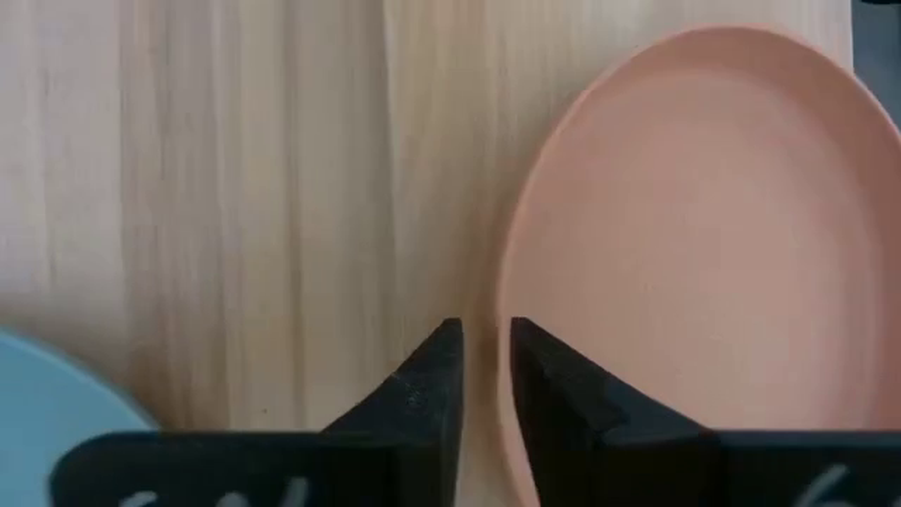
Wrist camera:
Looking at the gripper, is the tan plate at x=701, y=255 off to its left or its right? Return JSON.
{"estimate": "right"}

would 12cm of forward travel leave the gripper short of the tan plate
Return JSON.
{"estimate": false}

